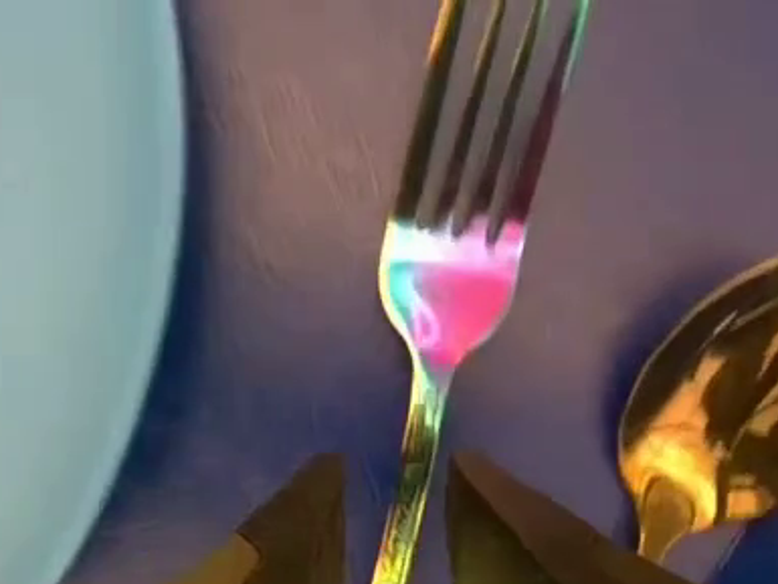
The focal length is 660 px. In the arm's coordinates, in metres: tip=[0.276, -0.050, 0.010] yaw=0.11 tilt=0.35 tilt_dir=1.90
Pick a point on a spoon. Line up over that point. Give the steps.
Spoon: at (768, 384)
Spot straight below the gripper: (391, 466)
Offset right in the image ≈ 0.064 m
Offset up in the image ≈ 0.017 m
Image right, in the arm's axes = (cos(yaw), sin(yaw)) = (cos(0.11), sin(0.11)) = (0.994, 0.110)
Image up, in the arm's axes = (-sin(yaw), cos(yaw)) = (-0.110, 0.994)
Move = offset right × image right + offset up × image up = 0.064 × (0.994, 0.110) + 0.017 × (-0.110, 0.994) = (0.062, 0.024) m
Goal = tip + move = (0.276, -0.050) + (0.062, 0.024) = (0.338, -0.026) m
Distance to move = √(0.062² + 0.024²) = 0.066 m
Lined up to begin with (within 0.02 m)? 0.066 ≥ 0.02, so no
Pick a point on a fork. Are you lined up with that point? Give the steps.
Fork: at (455, 225)
Spot straight below the gripper: (391, 466)
Offset right in the image ≈ 0.012 m
Offset up in the image ≈ 0.045 m
Image right, in the arm's axes = (cos(yaw), sin(yaw)) = (cos(0.11), sin(0.11)) = (0.994, 0.110)
Image up, in the arm's axes = (-sin(yaw), cos(yaw)) = (-0.110, 0.994)
Move = offset right × image right + offset up × image up = 0.012 × (0.994, 0.110) + 0.045 × (-0.110, 0.994) = (0.007, 0.046) m
Goal = tip + move = (0.276, -0.050) + (0.007, 0.046) = (0.283, -0.004) m
Distance to move = √(0.007² + 0.046²) = 0.047 m
Lined up (within 0.02 m)? 0.047 ≥ 0.02, so no
